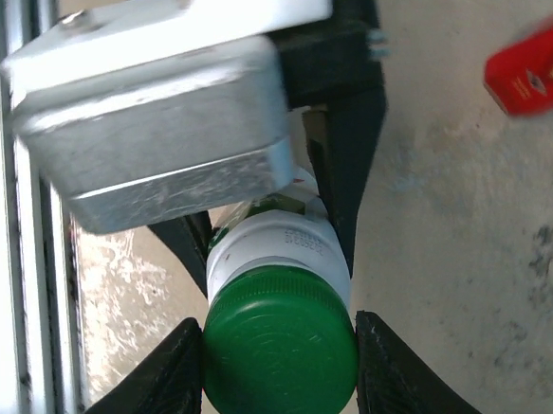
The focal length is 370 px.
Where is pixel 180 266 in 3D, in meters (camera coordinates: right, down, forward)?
(-0.073, 0.045, 0.281)

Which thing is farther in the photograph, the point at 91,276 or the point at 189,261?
the point at 91,276

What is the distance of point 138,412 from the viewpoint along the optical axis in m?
0.060

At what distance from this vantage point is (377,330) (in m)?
0.083

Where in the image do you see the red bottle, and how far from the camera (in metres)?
(536,67), 0.262 metres

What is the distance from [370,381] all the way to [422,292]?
24.6 centimetres

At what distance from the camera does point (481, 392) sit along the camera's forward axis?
31.4cm

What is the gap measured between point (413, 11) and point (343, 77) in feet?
0.974

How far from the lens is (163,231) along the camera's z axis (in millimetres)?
132

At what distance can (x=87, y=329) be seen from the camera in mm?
272

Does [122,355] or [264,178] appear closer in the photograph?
[264,178]

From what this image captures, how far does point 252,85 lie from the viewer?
52 mm

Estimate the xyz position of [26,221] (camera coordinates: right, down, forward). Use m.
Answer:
(-0.182, 0.010, 0.266)

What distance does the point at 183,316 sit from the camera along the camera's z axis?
28.1 centimetres

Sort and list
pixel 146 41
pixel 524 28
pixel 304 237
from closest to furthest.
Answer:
pixel 146 41
pixel 304 237
pixel 524 28

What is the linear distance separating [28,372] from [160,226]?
227 millimetres

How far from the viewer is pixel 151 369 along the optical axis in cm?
7.0

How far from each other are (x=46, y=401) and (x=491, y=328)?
1.169 feet
